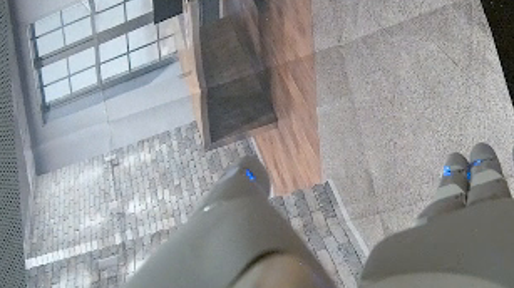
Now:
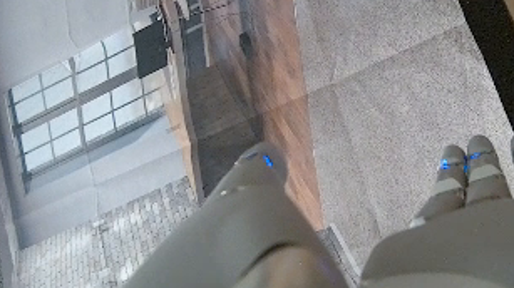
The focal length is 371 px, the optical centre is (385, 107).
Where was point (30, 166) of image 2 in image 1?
[49, 98]
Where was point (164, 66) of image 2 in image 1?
[179, 13]
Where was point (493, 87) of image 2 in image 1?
[497, 62]
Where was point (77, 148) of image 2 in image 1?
[93, 85]
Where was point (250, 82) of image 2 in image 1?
[260, 36]
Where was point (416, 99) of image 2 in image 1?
[420, 66]
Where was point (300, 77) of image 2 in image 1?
[309, 36]
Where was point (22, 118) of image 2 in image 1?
[43, 52]
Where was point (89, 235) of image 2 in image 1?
[101, 168]
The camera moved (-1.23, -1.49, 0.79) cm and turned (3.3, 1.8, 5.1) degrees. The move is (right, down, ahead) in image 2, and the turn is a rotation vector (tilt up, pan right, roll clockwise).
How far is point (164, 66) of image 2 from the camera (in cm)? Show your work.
In image 1: (179, 13)
Lens distortion: small, but non-square pixels can throw off triangulation
Estimated depth ~ 57.8 cm
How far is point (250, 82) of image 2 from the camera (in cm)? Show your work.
In image 1: (260, 36)
Lens distortion: small, but non-square pixels can throw off triangulation
Estimated depth ~ 54.1 cm
